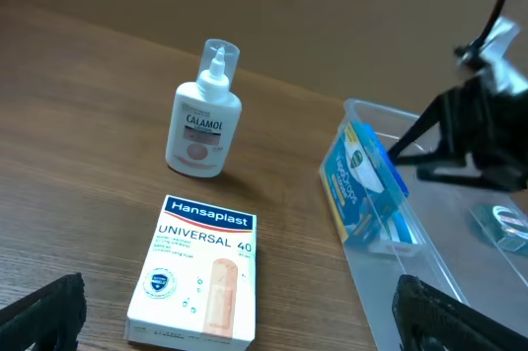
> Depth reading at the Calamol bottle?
Maybe 295mm.
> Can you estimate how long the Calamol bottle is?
I'd say 139mm.
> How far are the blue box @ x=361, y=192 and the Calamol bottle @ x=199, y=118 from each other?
Just about 174mm.
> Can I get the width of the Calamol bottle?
Approximately 62mm.
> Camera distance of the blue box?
It's about 319mm away.
